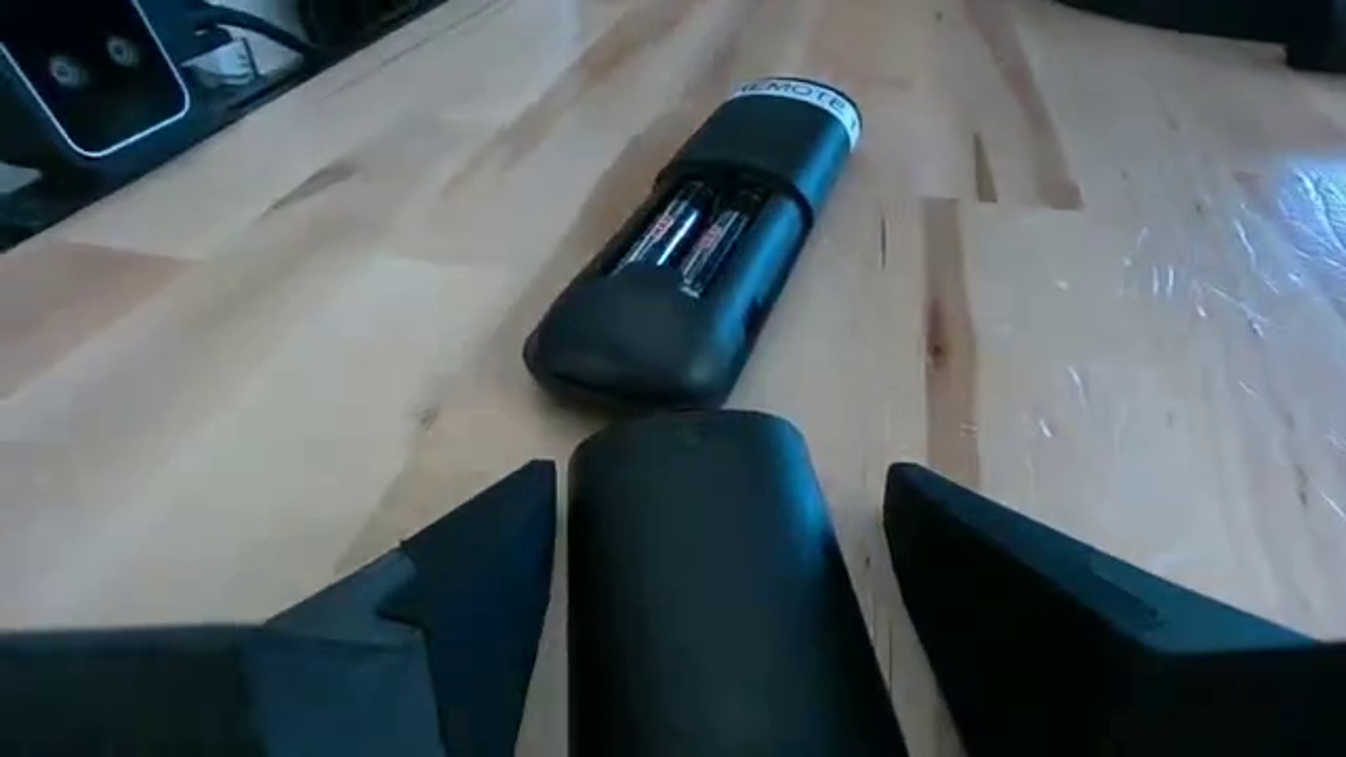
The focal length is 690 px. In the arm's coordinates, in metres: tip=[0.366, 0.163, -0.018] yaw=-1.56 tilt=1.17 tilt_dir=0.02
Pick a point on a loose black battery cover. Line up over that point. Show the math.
Loose black battery cover: pixel (705, 558)
Spot straight below the gripper: (741, 497)
Gap right in the image ≈ -0.006 m
Gap up in the image ≈ -0.016 m
Image right, in the arm's axes = (cos(yaw), sin(yaw)) = (cos(-1.56), sin(-1.56)) = (0.011, -1.000)
Image up, in the arm's axes = (-sin(yaw), cos(yaw)) = (1.000, 0.011)
Move = gap right × image right + gap up × image up = -0.006 × (0.011, -1.000) + (-0.016) × (1.000, 0.011) = (-0.016, 0.006) m
Target = tip + move = (0.366, 0.163) + (-0.016, 0.006) = (0.350, 0.169) m
Distance to move = √((-0.016)² + 0.006²) = 0.017 m
Lined up to begin with (within 0.02 m)? 0.017 < 0.02, so yes
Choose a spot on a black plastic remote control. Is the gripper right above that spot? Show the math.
Black plastic remote control: pixel (705, 249)
Spot straight below the gripper: (741, 497)
Gap right in the image ≈ -0.004 m
Gap up in the image ≈ 0.056 m
Image right, in the arm's axes = (cos(yaw), sin(yaw)) = (cos(-1.56), sin(-1.56)) = (0.011, -1.000)
Image up, in the arm's axes = (-sin(yaw), cos(yaw)) = (1.000, 0.011)
Move = gap right × image right + gap up × image up = -0.004 × (0.011, -1.000) + 0.056 × (1.000, 0.011) = (0.056, 0.005) m
Target = tip + move = (0.366, 0.163) + (0.056, 0.005) = (0.422, 0.168) m
Distance to move = √(0.056² + 0.005²) = 0.056 m
Lined up (within 0.02 m)? 0.056 ≥ 0.02, so no
